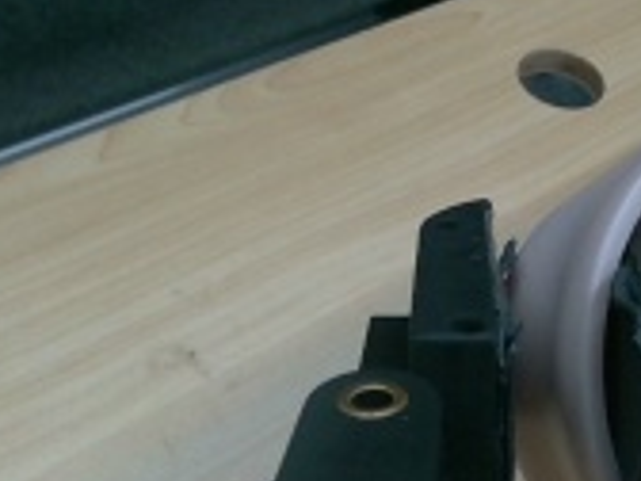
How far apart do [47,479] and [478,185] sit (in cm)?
22.1

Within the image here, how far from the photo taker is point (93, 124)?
1292 millimetres

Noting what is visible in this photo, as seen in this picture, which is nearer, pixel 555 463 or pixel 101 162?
pixel 555 463

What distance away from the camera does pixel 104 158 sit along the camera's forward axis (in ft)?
1.297

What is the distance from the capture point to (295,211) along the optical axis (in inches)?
14.92

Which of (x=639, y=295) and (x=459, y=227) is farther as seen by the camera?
(x=459, y=227)

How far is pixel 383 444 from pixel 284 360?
0.263 m

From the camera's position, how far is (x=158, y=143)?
40.2 cm

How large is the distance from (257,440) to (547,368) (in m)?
0.229

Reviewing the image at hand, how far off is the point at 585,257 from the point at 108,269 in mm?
286

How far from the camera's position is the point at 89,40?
1.404 m

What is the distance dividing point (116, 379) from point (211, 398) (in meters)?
0.036

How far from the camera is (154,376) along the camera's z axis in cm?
32.6

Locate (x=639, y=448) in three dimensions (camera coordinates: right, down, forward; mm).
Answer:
(34, 22, 82)

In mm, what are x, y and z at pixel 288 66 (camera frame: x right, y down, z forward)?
(-14, -88, 438)

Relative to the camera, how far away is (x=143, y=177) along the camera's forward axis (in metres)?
0.389

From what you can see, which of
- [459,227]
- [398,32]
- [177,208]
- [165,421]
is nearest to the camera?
[459,227]

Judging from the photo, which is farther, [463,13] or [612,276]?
[463,13]

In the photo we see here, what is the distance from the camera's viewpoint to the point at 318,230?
1.224ft

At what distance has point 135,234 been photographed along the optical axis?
0.369 meters

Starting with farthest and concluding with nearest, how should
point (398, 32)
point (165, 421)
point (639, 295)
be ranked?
point (398, 32) > point (165, 421) > point (639, 295)

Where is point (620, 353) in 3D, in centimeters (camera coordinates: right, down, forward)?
(3.4, 1.3, 8.9)

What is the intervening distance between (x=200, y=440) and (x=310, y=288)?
0.079 meters
